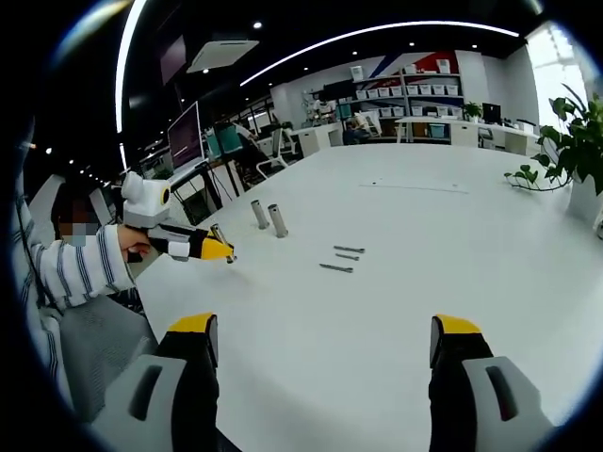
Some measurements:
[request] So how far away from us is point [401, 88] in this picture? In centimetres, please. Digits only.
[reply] 360.7
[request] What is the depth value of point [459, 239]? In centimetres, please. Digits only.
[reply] 25.9
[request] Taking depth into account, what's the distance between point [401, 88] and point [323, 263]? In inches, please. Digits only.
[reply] 206.0
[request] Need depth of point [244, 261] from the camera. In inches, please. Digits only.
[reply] 13.8
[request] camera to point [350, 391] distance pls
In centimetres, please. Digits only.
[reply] 13.6
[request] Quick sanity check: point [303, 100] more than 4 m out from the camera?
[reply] Yes.
